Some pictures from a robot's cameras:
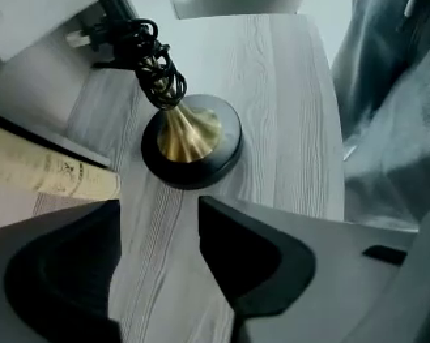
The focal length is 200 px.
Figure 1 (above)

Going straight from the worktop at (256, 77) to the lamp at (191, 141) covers 152mm.
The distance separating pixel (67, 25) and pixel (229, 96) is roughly 333mm.
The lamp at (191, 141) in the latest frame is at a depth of 240mm.
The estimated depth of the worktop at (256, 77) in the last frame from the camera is 290mm.
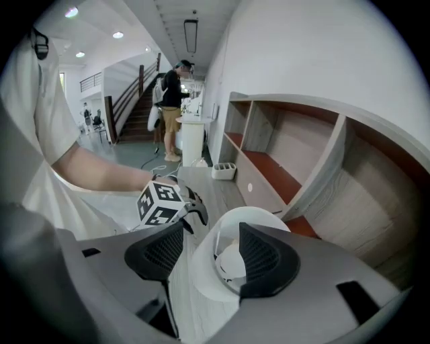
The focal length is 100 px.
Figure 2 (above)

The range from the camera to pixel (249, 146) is 439mm.
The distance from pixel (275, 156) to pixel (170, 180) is 421mm.
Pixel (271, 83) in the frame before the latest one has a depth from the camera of 287mm.
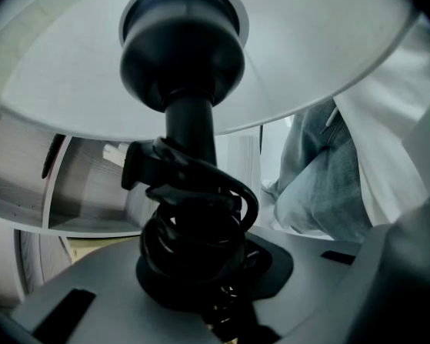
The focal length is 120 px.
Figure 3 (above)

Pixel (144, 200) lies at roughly 343mm from the camera.
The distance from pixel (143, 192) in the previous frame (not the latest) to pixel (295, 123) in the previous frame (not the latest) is 503mm.
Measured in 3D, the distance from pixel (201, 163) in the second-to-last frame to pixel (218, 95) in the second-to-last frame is 1191mm.
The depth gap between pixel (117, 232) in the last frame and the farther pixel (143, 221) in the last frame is 89mm.
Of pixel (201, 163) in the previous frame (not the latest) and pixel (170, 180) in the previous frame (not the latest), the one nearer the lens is pixel (170, 180) in the previous frame (not the latest).
